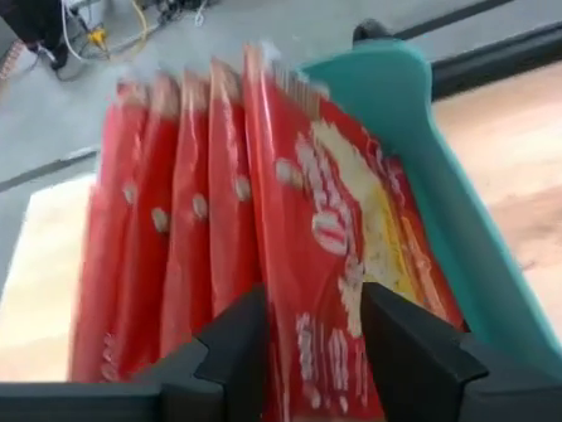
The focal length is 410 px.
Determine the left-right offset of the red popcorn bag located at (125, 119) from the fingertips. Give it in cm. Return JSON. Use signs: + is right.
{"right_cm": -6.7}
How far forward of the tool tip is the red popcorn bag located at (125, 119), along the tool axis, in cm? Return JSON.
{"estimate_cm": 6.1}
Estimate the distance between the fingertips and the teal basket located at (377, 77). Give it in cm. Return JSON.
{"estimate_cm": 15.4}
